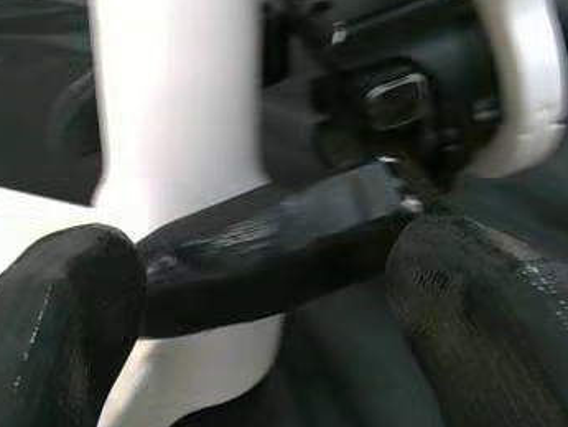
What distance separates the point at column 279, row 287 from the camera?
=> 11.5 cm
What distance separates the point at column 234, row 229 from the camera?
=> 11.5 cm
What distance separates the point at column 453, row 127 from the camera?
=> 15.6 cm
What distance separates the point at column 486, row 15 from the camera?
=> 15.0 cm
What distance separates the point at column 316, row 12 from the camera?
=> 15.6 cm
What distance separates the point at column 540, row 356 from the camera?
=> 6.7 cm
